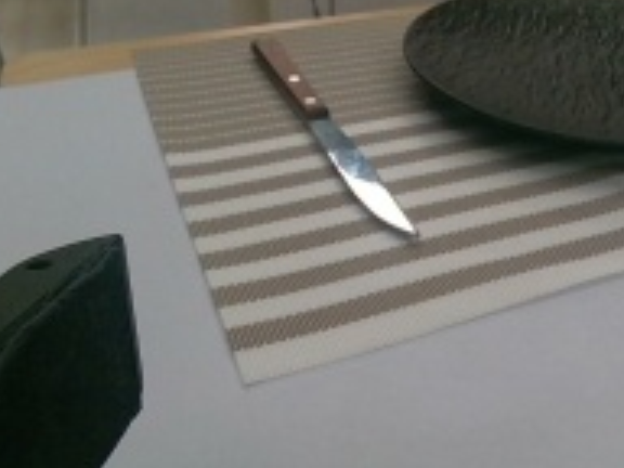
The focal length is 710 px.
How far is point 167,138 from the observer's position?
0.354 meters

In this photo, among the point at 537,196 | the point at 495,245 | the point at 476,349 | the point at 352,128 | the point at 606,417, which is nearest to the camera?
the point at 606,417

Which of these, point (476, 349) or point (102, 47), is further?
point (102, 47)

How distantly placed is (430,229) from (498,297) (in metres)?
0.048

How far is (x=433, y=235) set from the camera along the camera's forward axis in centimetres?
28.0

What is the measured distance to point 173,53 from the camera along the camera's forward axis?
1.444 ft

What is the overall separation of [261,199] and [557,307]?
13.3cm

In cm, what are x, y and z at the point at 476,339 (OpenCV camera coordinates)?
(5.6, 3.6, 23.3)

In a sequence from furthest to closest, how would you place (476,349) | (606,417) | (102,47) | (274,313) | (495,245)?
1. (102,47)
2. (495,245)
3. (274,313)
4. (476,349)
5. (606,417)

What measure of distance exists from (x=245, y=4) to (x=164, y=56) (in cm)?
134.5

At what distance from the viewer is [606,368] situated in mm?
218

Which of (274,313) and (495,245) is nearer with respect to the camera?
(274,313)

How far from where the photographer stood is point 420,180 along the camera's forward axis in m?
0.314

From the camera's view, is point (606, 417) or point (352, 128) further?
point (352, 128)

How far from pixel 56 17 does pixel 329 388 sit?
8.224 ft

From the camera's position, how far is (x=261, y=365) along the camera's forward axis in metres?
0.231

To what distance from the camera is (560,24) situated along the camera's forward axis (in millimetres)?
425

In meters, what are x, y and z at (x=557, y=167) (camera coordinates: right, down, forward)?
(0.114, -0.031, 0.318)

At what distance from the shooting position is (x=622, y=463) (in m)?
0.190

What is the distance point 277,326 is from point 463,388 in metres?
0.067

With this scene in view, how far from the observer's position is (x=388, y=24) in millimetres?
474

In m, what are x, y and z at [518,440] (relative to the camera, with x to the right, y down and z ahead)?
(0.061, 0.061, 0.200)

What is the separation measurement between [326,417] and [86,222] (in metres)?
0.144
